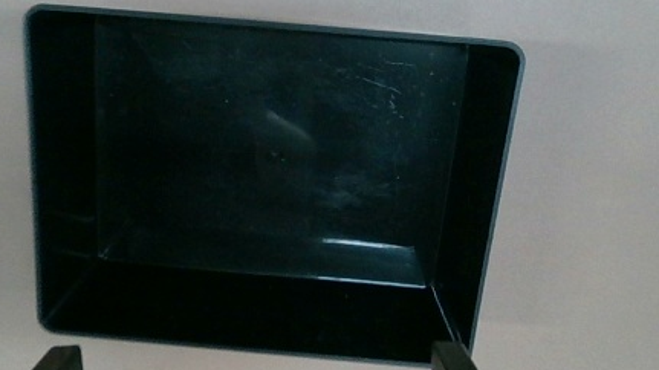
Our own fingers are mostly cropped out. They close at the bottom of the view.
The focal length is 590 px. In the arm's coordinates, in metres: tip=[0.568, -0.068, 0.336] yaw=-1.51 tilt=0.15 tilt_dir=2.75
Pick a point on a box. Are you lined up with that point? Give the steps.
Box: pixel (268, 187)
Going straight down, the gripper lands at: (306, 107)
Error right in the image ≈ -0.034 m
Error up in the image ≈ -0.071 m
Image right, in the arm's axes = (cos(yaw), sin(yaw)) = (cos(-1.51), sin(-1.51)) = (0.061, -0.998)
Image up, in the arm's axes = (-sin(yaw), cos(yaw)) = (0.998, 0.061)
Move = error right × image right + error up × image up = -0.034 × (0.061, -0.998) + (-0.071) × (0.998, 0.061) = (-0.073, 0.030) m
Target = tip + move = (0.568, -0.068) + (-0.073, 0.030) = (0.495, -0.038) m
Length of the move = √((-0.073)² + 0.030²) = 0.079 m
Lined up (within 0.02 m)? 0.079 ≥ 0.02, so no
